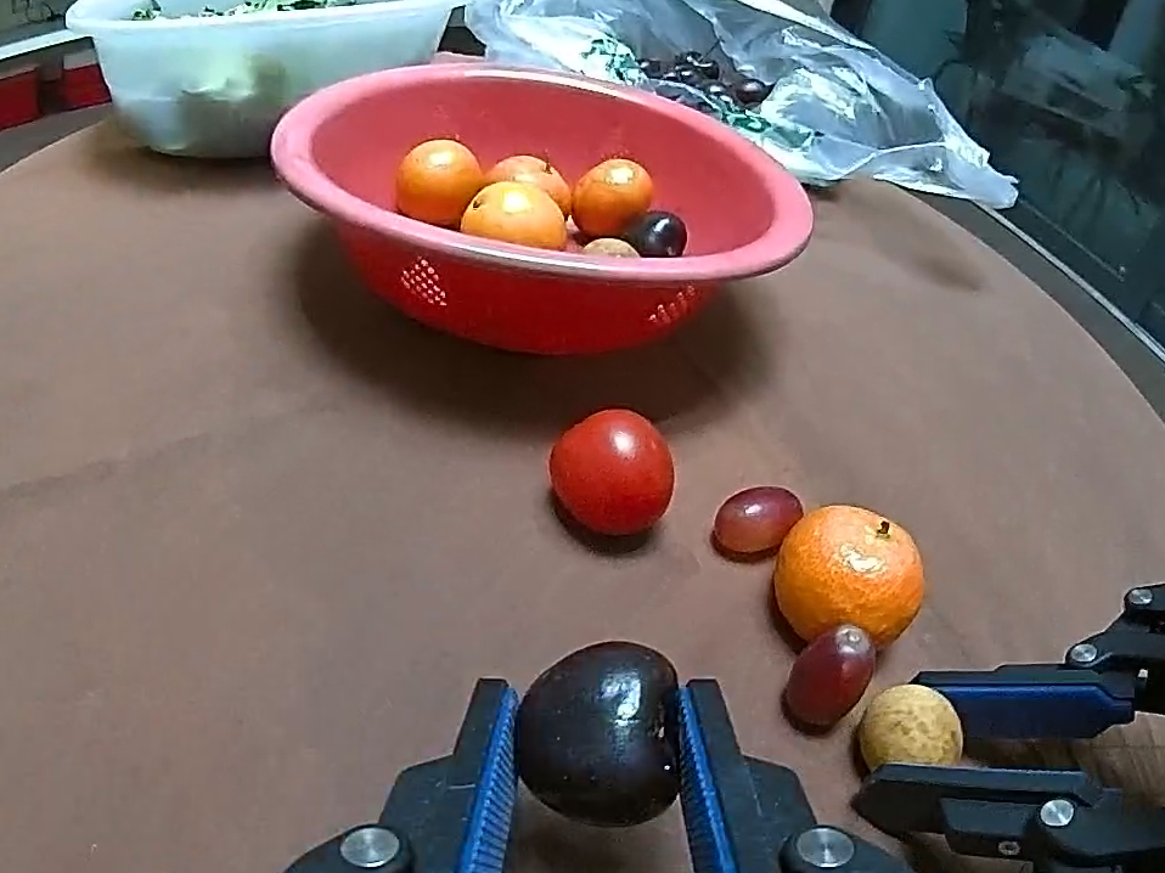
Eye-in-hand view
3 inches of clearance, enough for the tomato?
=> Yes.
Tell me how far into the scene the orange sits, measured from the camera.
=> Around 7.3 inches.
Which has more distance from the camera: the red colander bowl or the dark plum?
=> The red colander bowl.
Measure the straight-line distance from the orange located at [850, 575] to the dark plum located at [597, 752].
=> Around 4.0 inches.
